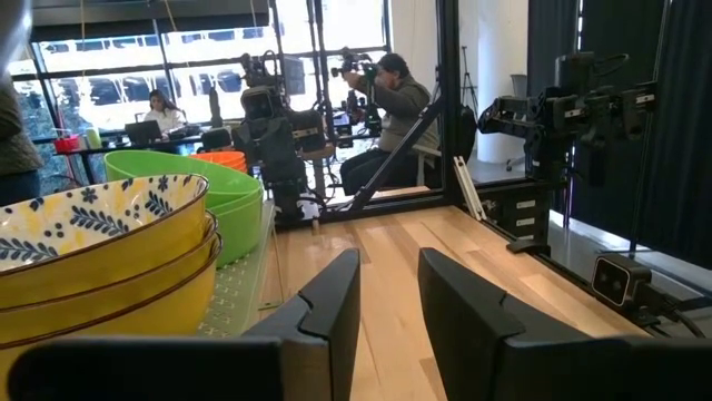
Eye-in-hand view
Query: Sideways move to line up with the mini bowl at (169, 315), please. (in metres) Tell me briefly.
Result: 0.089 m to the left to line up with the mini bowl at (169, 315).
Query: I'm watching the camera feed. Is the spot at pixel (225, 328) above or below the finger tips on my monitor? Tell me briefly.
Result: The spot at pixel (225, 328) appears below the finger tips in the photo.
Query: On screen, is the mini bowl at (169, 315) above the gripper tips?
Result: No.
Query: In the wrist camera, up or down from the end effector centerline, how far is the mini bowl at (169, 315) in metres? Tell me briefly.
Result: About 0.039 m down.
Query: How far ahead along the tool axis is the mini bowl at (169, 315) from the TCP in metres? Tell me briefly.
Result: Approximately 0.027 m.
